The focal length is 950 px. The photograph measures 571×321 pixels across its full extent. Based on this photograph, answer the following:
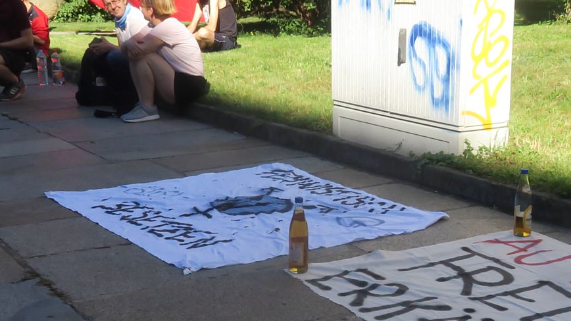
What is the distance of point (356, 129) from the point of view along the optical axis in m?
8.43

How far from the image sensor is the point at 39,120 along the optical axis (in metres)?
10.6

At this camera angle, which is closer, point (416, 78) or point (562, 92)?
point (416, 78)

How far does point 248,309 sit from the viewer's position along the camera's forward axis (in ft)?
15.8

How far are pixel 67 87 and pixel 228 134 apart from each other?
4229 mm

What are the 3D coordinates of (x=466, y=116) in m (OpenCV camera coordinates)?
(1.41, -0.34, 7.38)

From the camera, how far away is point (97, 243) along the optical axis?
6017 mm

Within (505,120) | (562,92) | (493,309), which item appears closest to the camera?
(493,309)

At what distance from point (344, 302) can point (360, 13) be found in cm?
398

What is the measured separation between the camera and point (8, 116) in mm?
10811

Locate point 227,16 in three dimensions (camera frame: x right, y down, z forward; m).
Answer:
(-0.86, -2.17, 14.69)

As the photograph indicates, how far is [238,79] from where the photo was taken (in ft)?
38.2

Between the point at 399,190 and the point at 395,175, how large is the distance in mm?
414

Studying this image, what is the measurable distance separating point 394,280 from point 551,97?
4.78m

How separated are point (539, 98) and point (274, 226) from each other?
4.11 meters

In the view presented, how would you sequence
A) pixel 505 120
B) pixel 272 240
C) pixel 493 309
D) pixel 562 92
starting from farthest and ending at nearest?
pixel 562 92, pixel 505 120, pixel 272 240, pixel 493 309

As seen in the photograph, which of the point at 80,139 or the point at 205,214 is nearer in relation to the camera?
the point at 205,214

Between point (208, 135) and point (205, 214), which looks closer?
point (205, 214)

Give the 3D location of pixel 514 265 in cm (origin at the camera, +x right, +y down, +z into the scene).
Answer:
(132, 60, 539)

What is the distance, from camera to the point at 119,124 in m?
10.3

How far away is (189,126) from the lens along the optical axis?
33.2ft

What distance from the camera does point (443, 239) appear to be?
5.97 metres

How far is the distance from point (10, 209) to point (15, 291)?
5.94 feet
